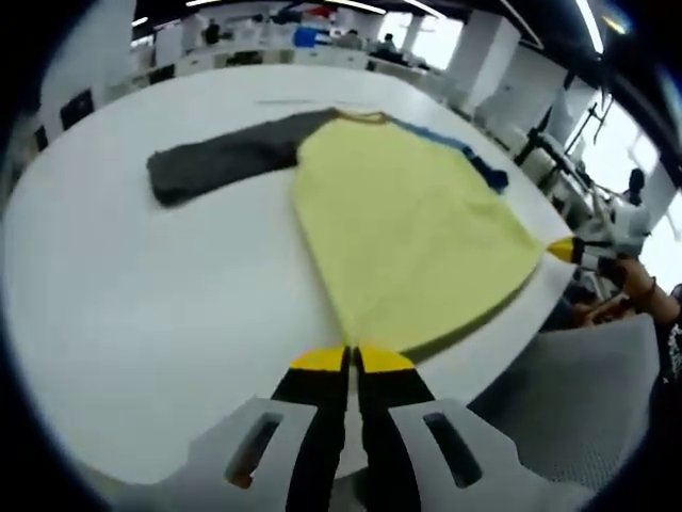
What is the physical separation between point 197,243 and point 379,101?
0.587m

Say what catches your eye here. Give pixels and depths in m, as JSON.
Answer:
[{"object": "dark grey sleeve", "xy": [218, 165], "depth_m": 0.232}, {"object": "white table", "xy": [160, 320], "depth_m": 0.125}, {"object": "garment", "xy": [410, 229], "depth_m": 0.232}]

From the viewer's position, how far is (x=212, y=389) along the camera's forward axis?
110 mm

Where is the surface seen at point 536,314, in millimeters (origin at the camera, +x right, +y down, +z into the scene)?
(240, 80, 209)

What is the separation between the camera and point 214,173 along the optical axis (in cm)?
22.3

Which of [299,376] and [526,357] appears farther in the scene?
[526,357]

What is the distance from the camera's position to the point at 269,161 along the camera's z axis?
255mm

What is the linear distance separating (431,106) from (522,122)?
3.840m

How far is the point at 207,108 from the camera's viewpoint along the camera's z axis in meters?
0.354

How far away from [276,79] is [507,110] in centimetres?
439.5

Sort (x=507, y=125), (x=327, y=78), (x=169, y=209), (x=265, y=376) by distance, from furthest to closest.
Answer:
(x=507, y=125) → (x=327, y=78) → (x=169, y=209) → (x=265, y=376)

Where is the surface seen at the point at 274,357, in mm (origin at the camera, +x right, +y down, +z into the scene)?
(-51, 72, 136)

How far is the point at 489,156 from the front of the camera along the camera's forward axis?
50.2cm

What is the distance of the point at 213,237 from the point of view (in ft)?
0.592

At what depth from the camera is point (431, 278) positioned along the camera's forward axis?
0.651 ft

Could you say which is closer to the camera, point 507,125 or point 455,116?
point 455,116

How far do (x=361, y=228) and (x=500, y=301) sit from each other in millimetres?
168

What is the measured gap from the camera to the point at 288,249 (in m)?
0.191
